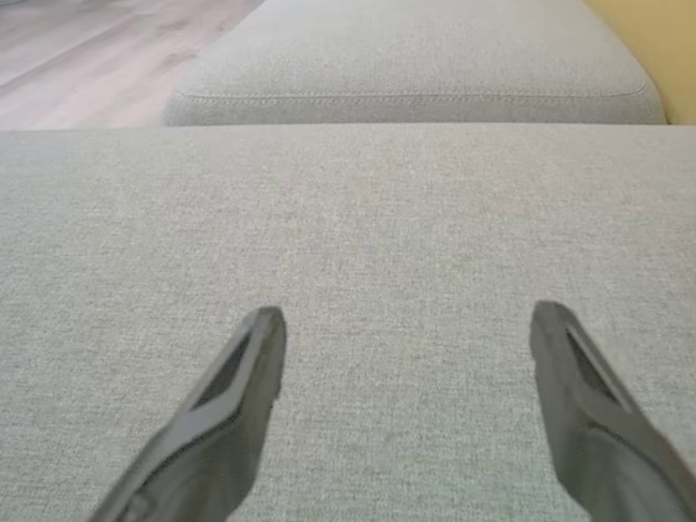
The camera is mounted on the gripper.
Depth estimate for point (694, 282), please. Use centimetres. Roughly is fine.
Approximately 25 centimetres.
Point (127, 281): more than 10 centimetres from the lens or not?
Yep.
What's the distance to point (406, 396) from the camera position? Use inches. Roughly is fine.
Approximately 8 inches.
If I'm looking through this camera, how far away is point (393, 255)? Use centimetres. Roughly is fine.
Approximately 28 centimetres.
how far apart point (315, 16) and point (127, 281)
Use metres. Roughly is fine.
Approximately 0.63 metres.
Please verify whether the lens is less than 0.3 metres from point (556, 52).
Nope.
